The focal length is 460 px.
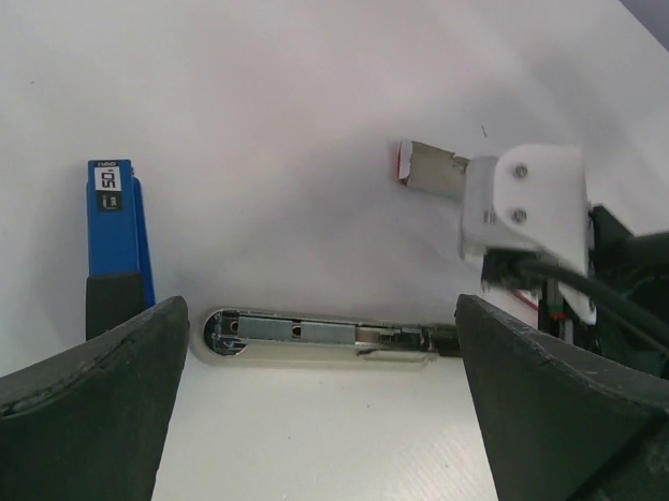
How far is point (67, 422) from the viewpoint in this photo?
0.259ft

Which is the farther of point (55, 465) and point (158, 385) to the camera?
point (158, 385)

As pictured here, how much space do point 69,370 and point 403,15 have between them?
0.458 meters

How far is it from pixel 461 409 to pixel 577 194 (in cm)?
18.3

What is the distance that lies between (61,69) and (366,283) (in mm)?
259

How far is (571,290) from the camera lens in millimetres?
188

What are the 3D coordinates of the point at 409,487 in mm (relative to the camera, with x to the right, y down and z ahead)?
(45, 143, 277)

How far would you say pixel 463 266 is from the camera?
0.354 meters

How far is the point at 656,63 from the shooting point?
0.561m

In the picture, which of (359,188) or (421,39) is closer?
(359,188)

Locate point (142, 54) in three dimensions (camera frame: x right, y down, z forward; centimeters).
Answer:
(-14.3, -14.6, 34.2)

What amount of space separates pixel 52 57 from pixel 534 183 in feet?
1.070

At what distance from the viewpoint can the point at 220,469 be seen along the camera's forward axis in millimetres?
251

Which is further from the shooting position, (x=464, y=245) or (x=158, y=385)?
(x=464, y=245)

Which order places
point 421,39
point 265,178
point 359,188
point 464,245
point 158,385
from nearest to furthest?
point 158,385, point 464,245, point 265,178, point 359,188, point 421,39

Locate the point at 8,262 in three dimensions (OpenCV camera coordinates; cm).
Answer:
(-18.6, 0.7, 25.9)

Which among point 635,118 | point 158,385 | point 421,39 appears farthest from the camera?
point 635,118

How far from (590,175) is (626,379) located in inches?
16.40

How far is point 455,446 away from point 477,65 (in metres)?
0.351

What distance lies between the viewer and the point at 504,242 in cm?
17.4

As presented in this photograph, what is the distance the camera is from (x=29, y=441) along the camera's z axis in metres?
0.069

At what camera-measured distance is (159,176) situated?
1.011ft

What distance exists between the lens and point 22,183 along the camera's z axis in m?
0.278
